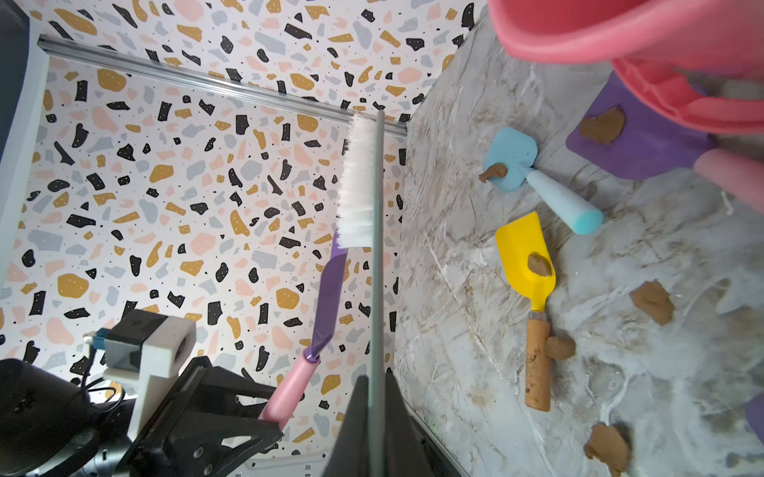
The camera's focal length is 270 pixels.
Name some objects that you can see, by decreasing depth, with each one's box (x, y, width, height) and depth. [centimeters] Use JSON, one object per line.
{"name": "brown clay piece", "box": [479, 163, 29, 20], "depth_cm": 38.0}
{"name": "light blue shovel", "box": [483, 127, 121, 108], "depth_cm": 35.2}
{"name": "yellow shovel with wooden handle", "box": [496, 212, 60, 199], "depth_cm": 31.8}
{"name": "brown clay piece", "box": [527, 252, 25, 25], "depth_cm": 30.0}
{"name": "brown clay piece", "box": [544, 336, 32, 25], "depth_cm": 26.3}
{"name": "brown clay piece", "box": [579, 106, 47, 39], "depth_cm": 24.0}
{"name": "brown clay piece", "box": [583, 423, 48, 54], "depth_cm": 22.2}
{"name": "brown clay piece", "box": [630, 280, 45, 46], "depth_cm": 20.6}

